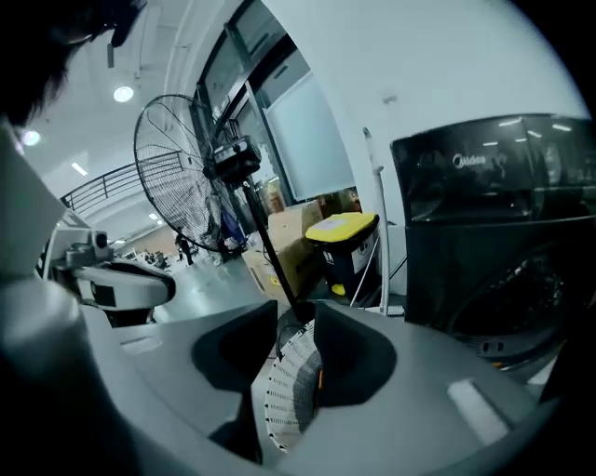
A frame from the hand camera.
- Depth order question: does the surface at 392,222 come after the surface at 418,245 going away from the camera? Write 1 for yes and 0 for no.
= 1
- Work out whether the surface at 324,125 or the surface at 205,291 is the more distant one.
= surface at 205,291
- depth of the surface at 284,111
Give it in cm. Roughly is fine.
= 128
